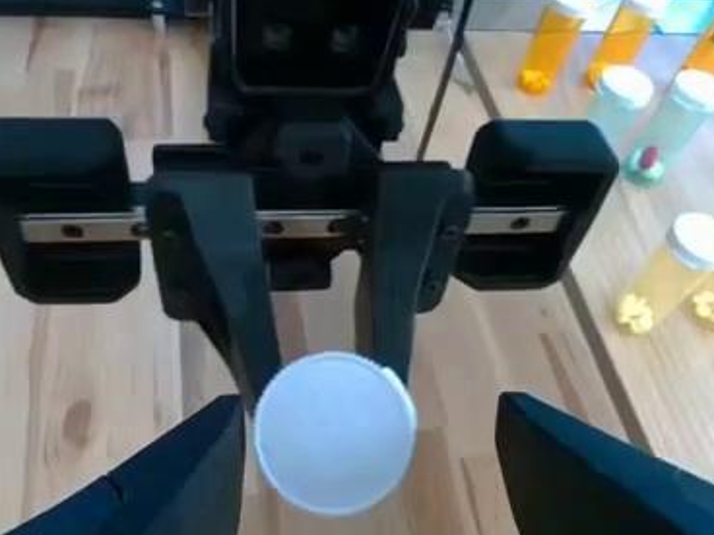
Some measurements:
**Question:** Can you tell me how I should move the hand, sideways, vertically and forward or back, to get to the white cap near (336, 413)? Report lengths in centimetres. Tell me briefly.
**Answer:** Move the gripper 0.8 centimeters left, 0.5 centimeters up and 0.8 centimeters back.

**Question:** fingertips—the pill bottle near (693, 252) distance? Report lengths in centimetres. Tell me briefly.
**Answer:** Approximately 20.9 centimeters.

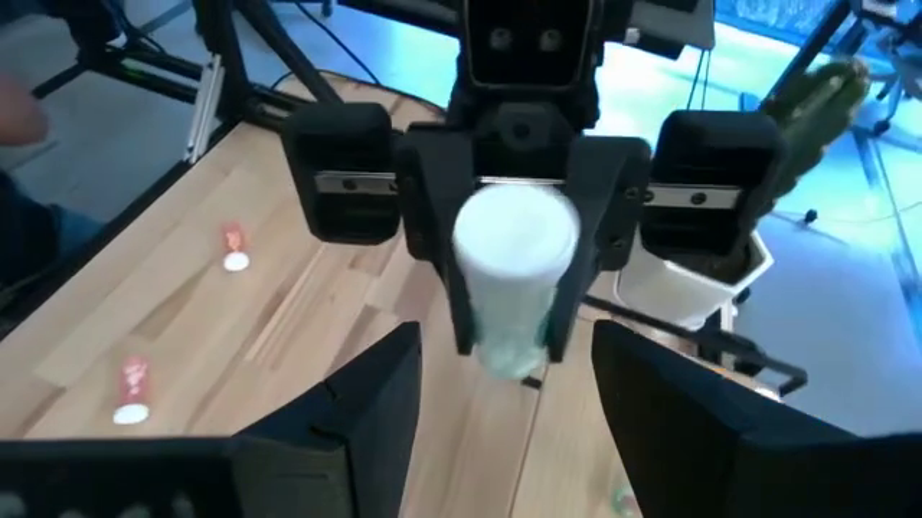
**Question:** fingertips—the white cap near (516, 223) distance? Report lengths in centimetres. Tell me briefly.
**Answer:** Approximately 2.8 centimeters.

